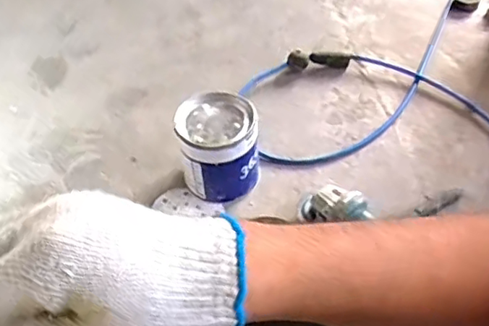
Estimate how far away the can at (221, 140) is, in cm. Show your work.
Endpoints: (215, 91), (215, 202)
True size ~ 21.5 cm
Size in pixels = 202 - 91 = 111 px
Focal length ~ 580 px
Distance from the camera = focal length * true size / size in pixels = 580 * 21.5 / 111 = 112.3 cm
